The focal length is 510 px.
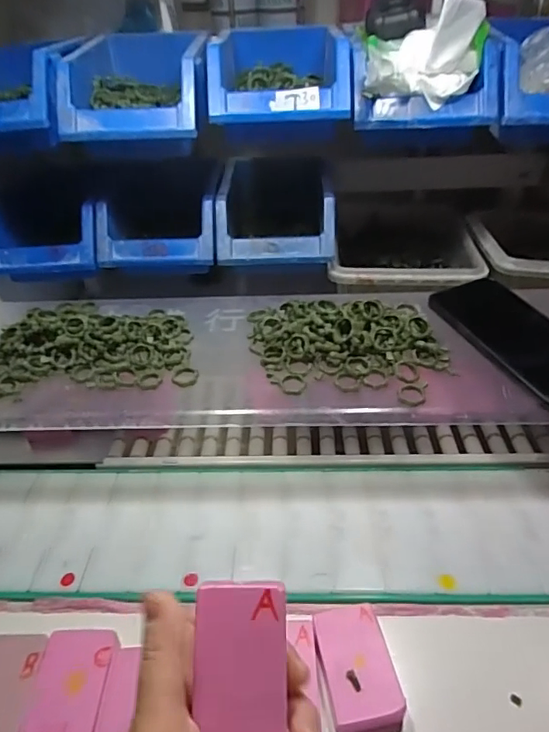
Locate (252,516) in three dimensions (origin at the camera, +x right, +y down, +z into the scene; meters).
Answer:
(-0.019, 0.125, 0.426)

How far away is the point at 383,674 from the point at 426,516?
0.439 feet

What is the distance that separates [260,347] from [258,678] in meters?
0.265

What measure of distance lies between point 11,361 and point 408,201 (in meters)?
0.502

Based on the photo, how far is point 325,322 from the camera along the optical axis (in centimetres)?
42.9

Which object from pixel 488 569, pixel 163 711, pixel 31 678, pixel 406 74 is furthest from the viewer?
pixel 406 74

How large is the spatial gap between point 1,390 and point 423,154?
0.539 m

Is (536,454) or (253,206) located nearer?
(536,454)

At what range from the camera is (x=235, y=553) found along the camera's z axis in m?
0.401

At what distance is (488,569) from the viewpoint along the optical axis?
0.383 metres

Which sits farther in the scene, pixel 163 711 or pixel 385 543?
pixel 385 543

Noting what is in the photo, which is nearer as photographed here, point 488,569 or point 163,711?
point 163,711

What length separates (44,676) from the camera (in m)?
0.329

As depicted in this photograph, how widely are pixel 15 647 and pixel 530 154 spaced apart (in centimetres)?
69.5

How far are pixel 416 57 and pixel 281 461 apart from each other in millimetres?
372

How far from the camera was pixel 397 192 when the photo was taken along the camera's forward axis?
661mm

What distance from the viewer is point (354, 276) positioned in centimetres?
51.7

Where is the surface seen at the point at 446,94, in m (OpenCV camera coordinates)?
(0.147, -0.233, 0.433)

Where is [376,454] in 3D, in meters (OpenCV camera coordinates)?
(0.097, 0.085, 0.487)

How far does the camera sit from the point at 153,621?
0.758 feet

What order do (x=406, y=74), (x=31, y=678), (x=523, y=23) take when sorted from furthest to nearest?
(x=523, y=23)
(x=406, y=74)
(x=31, y=678)

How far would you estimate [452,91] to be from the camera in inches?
16.99

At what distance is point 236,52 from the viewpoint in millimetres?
541
